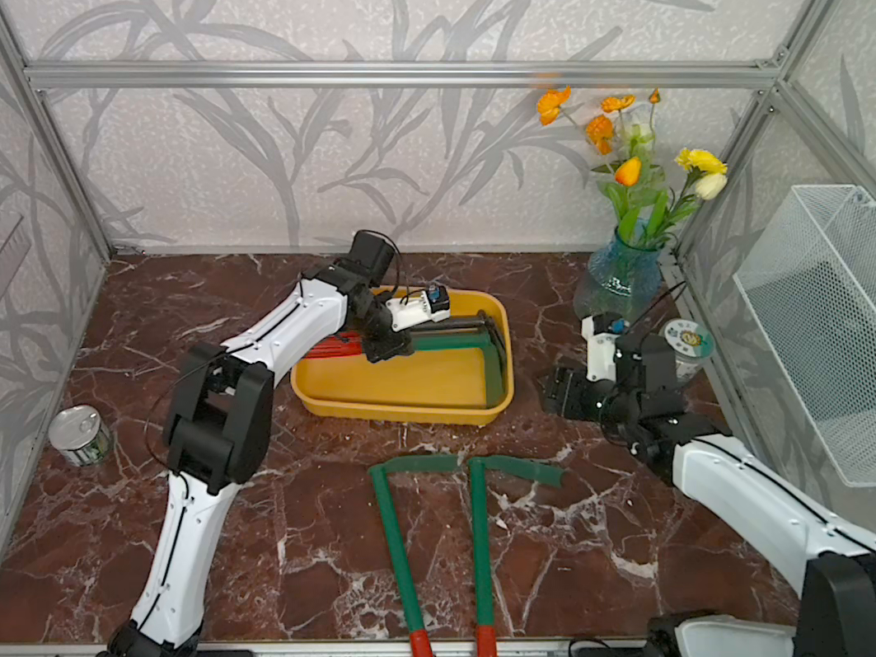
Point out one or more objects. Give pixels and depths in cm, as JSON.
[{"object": "tin can", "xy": [77, 432], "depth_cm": 91.9}, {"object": "artificial flower bouquet", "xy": [647, 204], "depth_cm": 96.5}]
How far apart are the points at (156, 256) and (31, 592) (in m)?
0.640
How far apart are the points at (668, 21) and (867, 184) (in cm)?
36.0
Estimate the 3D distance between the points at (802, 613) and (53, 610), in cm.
84.7
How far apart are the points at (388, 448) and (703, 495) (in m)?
0.475
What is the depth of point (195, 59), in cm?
96.2
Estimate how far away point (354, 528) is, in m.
0.877
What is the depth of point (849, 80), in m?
0.855
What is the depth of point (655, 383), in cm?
67.7
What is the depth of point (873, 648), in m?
0.416
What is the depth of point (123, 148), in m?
1.088
